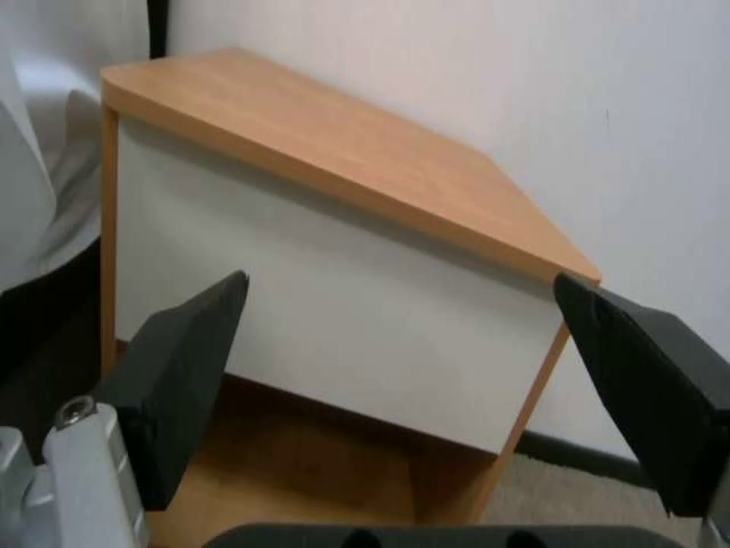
the surface at (x=164, y=415)/the surface at (x=341, y=75) farther from lens: the surface at (x=341, y=75)
range to the surface at (x=546, y=265): 277 mm
greater camera distance (the surface at (x=433, y=427), the surface at (x=566, y=156)): the surface at (x=566, y=156)
sensor-to-surface at (x=350, y=294) distance: 297 mm
camera range to the surface at (x=613, y=103): 566 mm
estimated 3D distance, the surface at (x=613, y=103) to the surface at (x=341, y=75): 416 mm
